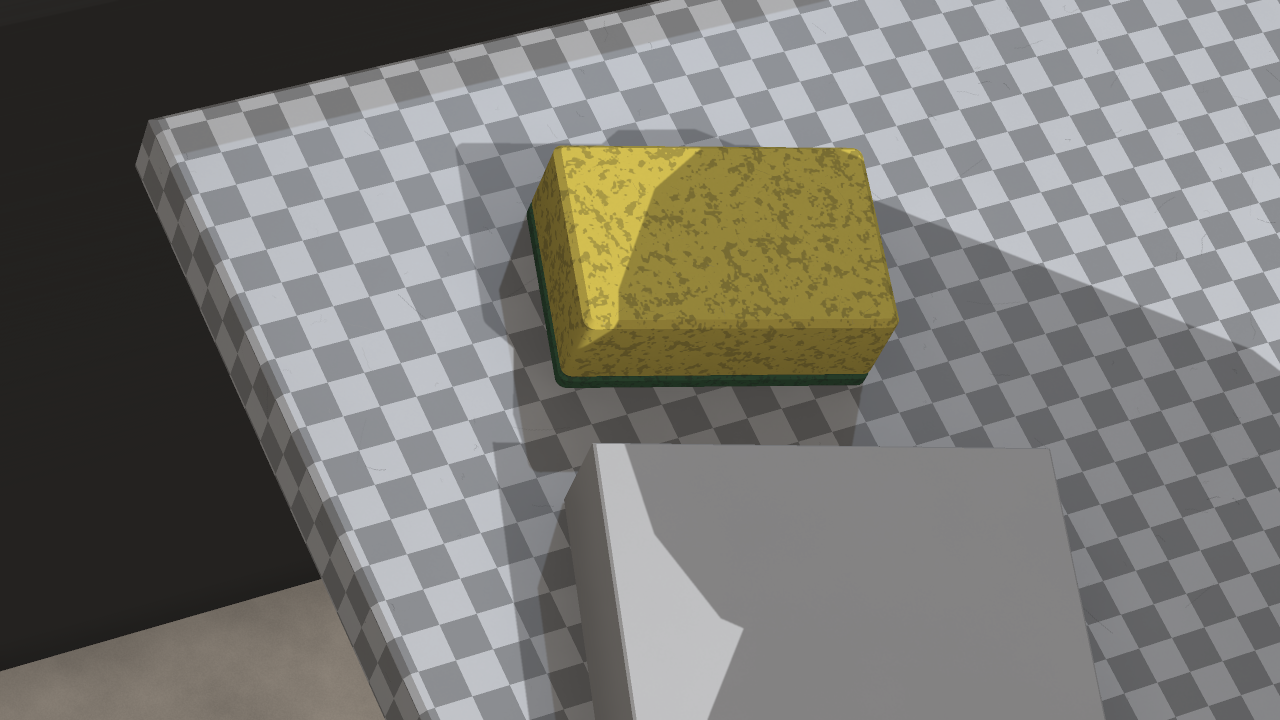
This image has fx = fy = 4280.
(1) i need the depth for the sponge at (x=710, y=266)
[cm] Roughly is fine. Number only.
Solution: 130
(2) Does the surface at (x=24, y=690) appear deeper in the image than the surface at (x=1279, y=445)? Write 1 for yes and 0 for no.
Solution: 1
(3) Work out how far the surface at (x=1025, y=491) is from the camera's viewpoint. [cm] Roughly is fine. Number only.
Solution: 129
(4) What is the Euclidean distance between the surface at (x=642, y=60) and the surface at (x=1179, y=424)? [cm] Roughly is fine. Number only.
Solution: 21
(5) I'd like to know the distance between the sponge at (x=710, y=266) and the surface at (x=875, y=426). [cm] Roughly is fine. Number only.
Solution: 8
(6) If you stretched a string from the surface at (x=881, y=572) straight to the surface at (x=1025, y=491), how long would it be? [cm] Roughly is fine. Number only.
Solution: 6
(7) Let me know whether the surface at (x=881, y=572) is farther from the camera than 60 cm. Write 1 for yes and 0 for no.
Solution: 1
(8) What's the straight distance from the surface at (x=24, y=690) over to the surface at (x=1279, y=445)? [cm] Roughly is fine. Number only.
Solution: 90
